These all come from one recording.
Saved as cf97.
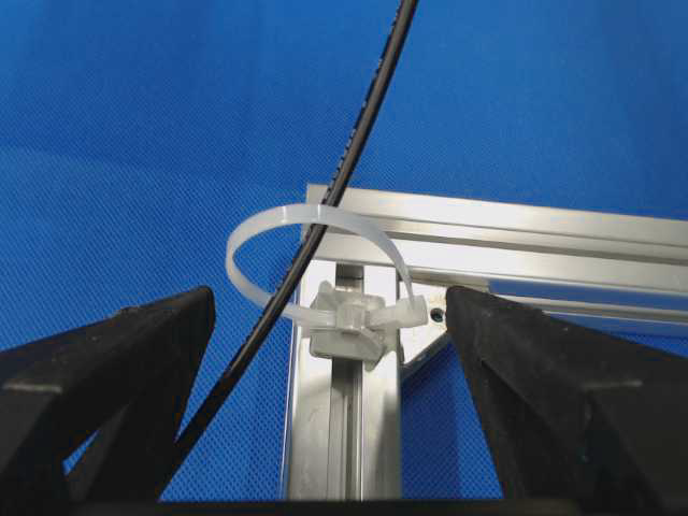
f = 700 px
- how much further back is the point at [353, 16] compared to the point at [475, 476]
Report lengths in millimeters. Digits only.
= 105
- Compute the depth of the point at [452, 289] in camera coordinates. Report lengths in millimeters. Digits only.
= 152
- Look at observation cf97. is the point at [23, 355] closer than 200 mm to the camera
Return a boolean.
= True
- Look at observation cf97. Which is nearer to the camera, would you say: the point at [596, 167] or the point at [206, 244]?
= point at [206, 244]
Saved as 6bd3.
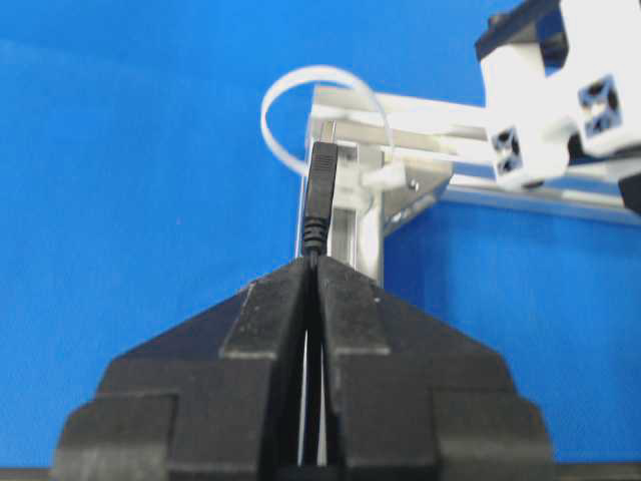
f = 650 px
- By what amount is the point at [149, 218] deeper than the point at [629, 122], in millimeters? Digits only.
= 145
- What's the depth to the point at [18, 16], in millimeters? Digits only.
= 305
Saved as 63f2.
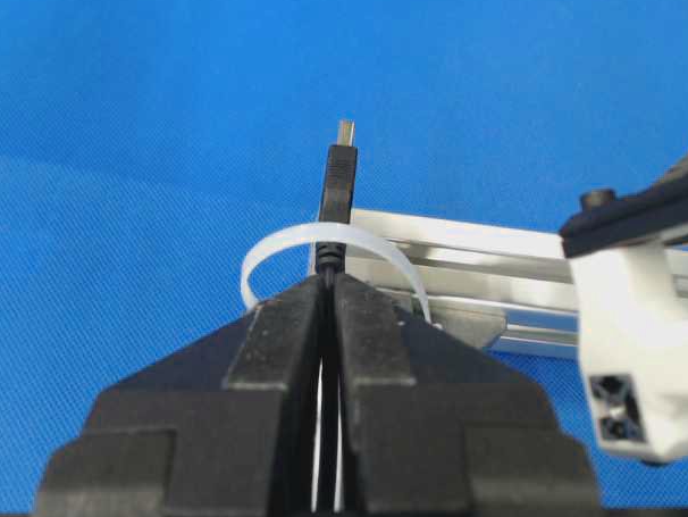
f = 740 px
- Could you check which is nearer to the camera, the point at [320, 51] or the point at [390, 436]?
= point at [390, 436]
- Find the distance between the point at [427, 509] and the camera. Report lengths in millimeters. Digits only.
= 77
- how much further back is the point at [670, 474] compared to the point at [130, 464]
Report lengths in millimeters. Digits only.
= 147
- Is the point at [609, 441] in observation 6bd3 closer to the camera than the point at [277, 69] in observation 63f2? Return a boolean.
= True
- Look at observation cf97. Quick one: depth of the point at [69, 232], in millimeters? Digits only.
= 236
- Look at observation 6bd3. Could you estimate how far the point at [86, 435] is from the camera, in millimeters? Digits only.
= 74
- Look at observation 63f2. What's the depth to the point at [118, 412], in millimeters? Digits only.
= 84
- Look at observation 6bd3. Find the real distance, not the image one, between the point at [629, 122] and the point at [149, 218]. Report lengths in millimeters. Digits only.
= 189
